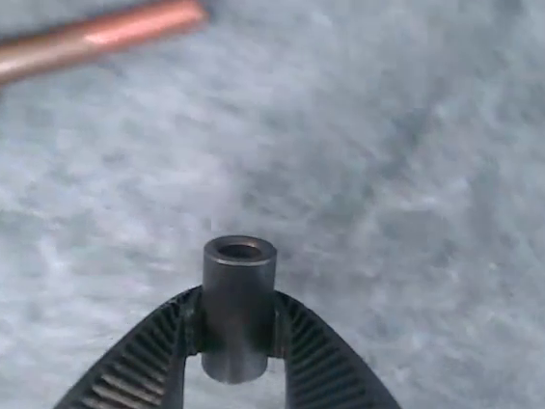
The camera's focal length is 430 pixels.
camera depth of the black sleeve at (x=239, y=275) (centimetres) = 10.6
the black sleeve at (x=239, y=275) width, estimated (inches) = 0.7
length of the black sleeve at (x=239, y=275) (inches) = 1.5
